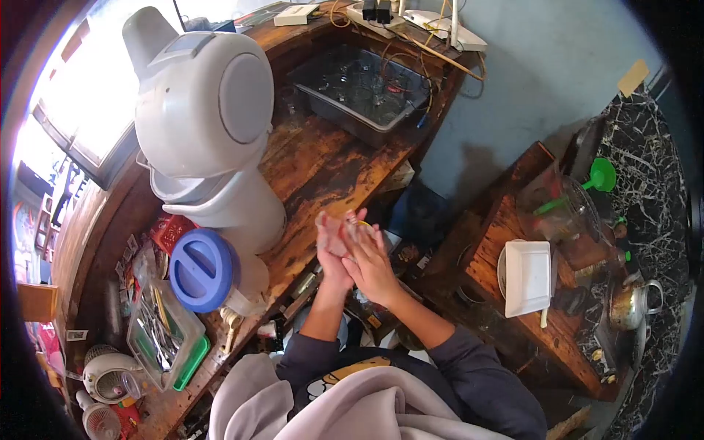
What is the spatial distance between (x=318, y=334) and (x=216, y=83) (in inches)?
15.41

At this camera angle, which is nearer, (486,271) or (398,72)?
(486,271)

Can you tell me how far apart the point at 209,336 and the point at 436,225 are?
3.912ft

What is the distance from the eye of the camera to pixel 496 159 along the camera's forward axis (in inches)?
29.60

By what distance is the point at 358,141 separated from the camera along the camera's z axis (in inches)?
24.42

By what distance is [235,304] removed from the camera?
0.29m

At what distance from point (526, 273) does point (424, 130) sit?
0.52 m

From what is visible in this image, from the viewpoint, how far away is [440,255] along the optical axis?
104.4cm

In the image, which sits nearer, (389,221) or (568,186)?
(568,186)

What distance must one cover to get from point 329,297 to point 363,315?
3.106 ft

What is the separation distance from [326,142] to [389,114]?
0.672 ft

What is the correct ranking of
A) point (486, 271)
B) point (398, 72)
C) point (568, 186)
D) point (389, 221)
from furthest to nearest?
point (389, 221) → point (398, 72) → point (486, 271) → point (568, 186)

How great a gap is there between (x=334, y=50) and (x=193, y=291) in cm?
87.2

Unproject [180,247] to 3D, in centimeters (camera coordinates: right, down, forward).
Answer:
(-28.5, 3.3, 27.7)

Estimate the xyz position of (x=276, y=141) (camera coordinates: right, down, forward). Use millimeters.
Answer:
(-244, -256, 613)

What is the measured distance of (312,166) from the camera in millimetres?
592

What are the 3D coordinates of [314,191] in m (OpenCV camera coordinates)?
(-0.114, -0.091, 0.575)

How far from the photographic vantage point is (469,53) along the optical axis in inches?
17.45

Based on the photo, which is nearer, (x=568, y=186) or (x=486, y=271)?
(x=568, y=186)

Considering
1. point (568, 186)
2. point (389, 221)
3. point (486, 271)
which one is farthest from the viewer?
point (389, 221)

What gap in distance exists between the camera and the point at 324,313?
37.9 cm

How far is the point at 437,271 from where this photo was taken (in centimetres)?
97.5

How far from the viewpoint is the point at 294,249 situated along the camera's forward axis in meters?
0.52
